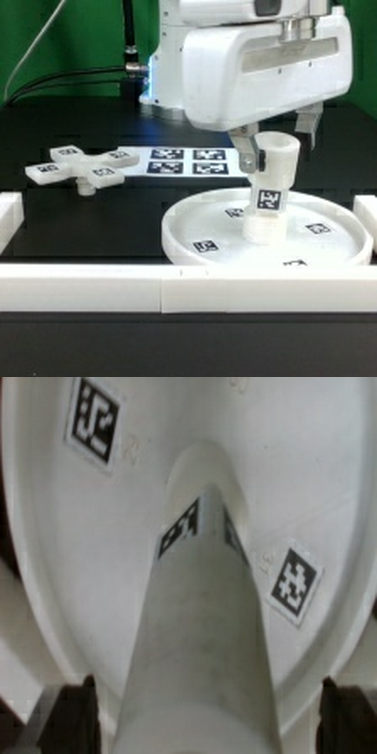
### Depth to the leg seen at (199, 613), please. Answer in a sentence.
Along the camera's viewing axis, the leg seen at (199, 613) is 6.6 cm out.

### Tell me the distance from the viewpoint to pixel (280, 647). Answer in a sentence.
From the viewpoint of this photo, pixel (280, 647) is 17.3 cm away.

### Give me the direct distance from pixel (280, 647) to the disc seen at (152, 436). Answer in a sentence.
Measured in 3D, the distance from pixel (280, 647) to the disc seen at (152, 436) is 10.9 cm.

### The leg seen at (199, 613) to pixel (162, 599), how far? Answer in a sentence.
In the real scene, the leg seen at (199, 613) and pixel (162, 599) are separated by 1.3 cm, point to point.

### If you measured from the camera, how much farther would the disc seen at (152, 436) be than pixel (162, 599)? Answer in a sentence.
The depth gap between pixel (162, 599) and the farther disc seen at (152, 436) is 6.8 cm.

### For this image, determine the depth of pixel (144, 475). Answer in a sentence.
The camera is separated from pixel (144, 475) by 14.7 cm.

